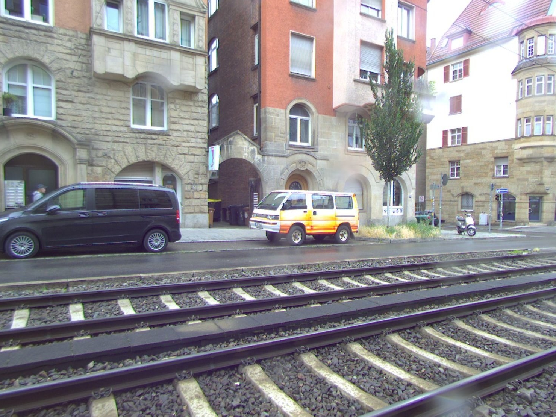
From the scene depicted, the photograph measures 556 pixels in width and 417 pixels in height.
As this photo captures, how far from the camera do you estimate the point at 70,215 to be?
375 inches

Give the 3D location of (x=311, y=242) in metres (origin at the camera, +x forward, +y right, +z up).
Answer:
(13.42, 1.20, -1.19)

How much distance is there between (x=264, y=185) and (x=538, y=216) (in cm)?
2822

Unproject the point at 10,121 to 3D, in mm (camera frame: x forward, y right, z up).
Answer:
(12452, -9046, 2840)

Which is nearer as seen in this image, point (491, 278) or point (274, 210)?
point (491, 278)

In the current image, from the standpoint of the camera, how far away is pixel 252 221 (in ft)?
44.1

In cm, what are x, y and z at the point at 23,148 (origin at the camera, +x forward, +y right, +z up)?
(1286, -891, 200)

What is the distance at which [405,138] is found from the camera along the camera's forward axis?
16.5 metres

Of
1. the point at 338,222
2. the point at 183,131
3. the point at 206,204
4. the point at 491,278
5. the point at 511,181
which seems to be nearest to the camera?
the point at 491,278

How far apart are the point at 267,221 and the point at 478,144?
104 feet

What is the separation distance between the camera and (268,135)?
58.7 ft

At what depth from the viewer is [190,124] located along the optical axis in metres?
15.8

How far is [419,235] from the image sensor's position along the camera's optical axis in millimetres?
16705

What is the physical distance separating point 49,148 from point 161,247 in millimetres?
6143

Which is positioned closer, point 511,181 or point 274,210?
point 274,210

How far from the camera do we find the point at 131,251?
10285mm

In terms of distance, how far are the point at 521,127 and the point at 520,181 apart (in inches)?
176

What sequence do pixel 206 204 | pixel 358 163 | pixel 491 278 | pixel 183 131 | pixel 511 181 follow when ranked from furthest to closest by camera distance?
pixel 511 181, pixel 358 163, pixel 206 204, pixel 183 131, pixel 491 278

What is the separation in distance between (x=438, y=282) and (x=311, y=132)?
12957mm

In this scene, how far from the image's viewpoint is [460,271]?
9226 millimetres

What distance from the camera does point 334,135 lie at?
20.0m

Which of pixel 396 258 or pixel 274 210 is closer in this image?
pixel 396 258

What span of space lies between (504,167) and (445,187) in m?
6.21
